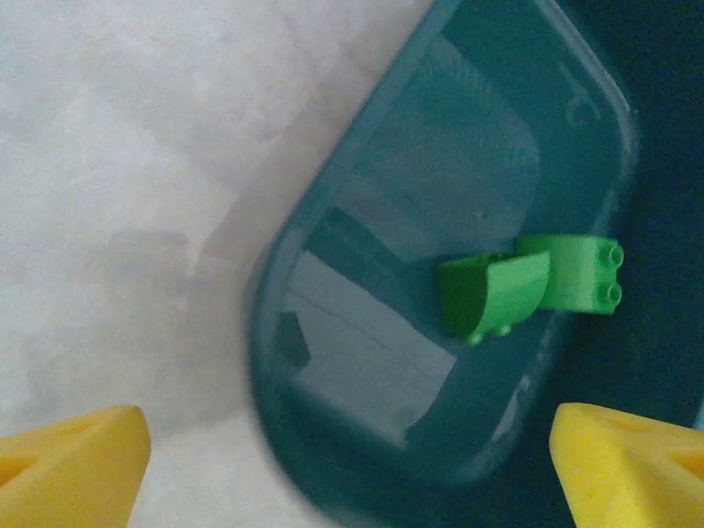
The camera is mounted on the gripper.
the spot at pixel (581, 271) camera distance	18 cm
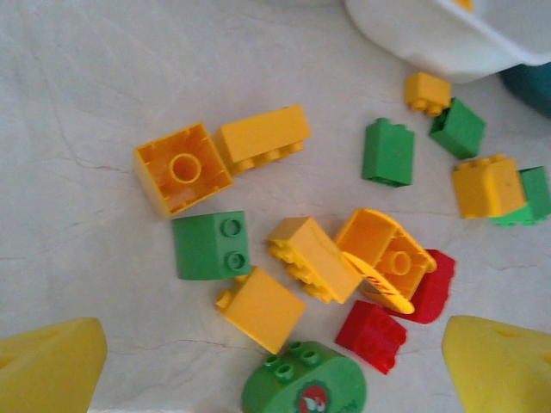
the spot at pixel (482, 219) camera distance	28 cm
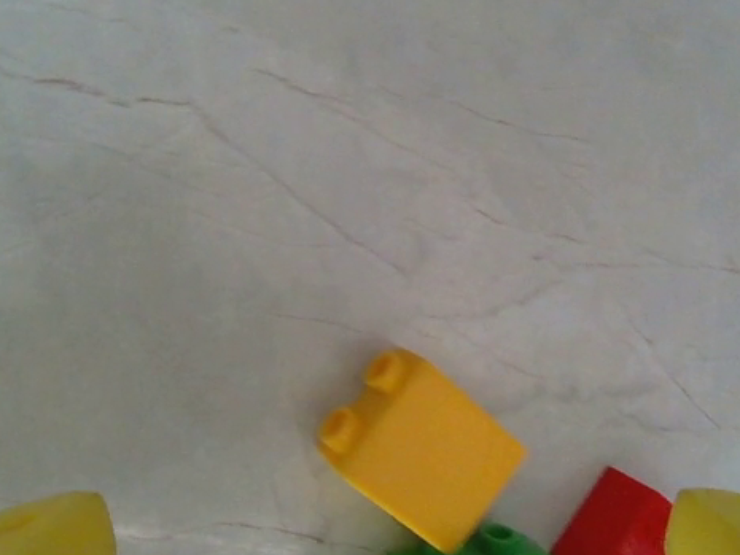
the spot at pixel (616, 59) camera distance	16 cm
